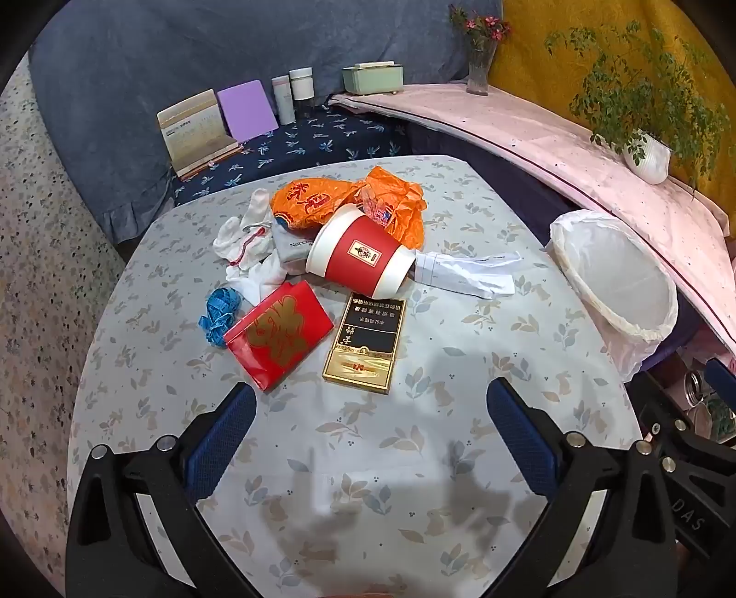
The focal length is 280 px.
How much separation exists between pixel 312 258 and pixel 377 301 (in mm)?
74

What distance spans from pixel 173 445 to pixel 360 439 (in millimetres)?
164

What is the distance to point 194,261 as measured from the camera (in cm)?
35.7

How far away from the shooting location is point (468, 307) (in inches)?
10.77

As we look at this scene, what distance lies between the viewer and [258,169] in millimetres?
602

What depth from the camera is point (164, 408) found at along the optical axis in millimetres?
218

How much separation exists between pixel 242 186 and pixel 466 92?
985mm

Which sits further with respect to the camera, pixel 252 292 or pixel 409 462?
pixel 252 292

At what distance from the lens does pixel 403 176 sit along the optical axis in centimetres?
44.8

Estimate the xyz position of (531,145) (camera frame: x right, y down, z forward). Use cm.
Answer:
(34.0, -32.1, 45.7)

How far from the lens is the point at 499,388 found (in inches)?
3.82

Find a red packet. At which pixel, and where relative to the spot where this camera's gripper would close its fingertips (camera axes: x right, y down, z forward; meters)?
[280, 337], offset (-0.076, -0.001, 0.103)

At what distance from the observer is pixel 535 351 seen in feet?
0.773

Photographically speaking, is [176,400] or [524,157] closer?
[176,400]

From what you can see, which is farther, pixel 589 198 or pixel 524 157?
pixel 524 157

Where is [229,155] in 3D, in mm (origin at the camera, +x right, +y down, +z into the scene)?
(-417, -428, 695)

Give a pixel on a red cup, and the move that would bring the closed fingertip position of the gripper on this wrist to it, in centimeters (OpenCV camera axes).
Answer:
[364, 254], offset (-0.4, -7.4, 12.0)

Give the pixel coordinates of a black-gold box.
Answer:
[365, 343]

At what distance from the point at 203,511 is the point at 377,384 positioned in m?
0.195

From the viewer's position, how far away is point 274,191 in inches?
18.00
